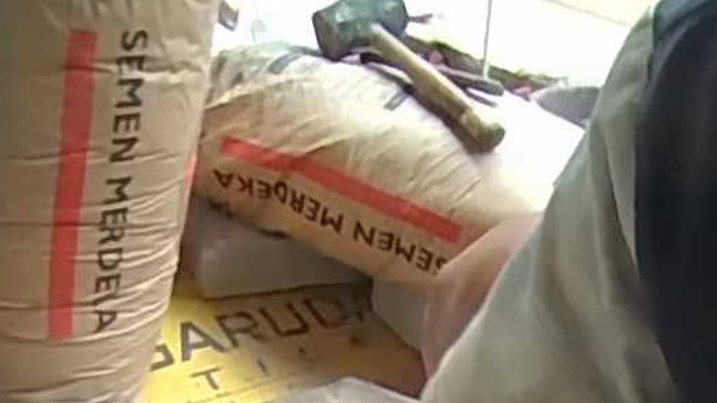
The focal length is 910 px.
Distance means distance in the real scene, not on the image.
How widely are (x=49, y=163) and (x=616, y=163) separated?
0.57m

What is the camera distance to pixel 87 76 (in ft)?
2.30

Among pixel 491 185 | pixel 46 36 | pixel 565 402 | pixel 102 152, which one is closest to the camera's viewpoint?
pixel 565 402

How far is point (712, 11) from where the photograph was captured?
0.25 m

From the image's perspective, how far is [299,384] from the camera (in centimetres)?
95.9

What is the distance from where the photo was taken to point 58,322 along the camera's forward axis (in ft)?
2.61

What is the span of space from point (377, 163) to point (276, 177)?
120 mm

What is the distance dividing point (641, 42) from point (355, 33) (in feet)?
2.74

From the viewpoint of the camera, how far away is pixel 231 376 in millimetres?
956

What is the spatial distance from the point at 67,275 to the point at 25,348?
7.7cm

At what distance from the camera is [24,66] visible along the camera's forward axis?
2.262 feet

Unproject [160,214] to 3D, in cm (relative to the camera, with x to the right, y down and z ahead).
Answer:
(-18.0, 1.2, 84.3)

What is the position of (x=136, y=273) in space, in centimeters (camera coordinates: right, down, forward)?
(-20.1, 6.6, 83.9)

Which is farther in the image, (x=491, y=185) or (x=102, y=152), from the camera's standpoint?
(x=491, y=185)

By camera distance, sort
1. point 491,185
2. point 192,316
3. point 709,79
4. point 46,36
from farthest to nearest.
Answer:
point 192,316 > point 491,185 > point 46,36 > point 709,79

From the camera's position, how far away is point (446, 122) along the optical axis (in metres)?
0.95

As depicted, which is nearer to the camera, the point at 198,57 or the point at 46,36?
the point at 46,36

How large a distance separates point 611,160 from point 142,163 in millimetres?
572

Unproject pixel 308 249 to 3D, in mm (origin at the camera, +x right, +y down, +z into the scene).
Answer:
(-58, 56, 1076)

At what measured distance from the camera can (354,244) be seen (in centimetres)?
98.0

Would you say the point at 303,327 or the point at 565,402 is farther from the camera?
the point at 303,327

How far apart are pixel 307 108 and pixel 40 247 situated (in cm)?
33.7

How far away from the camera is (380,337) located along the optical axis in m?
1.07
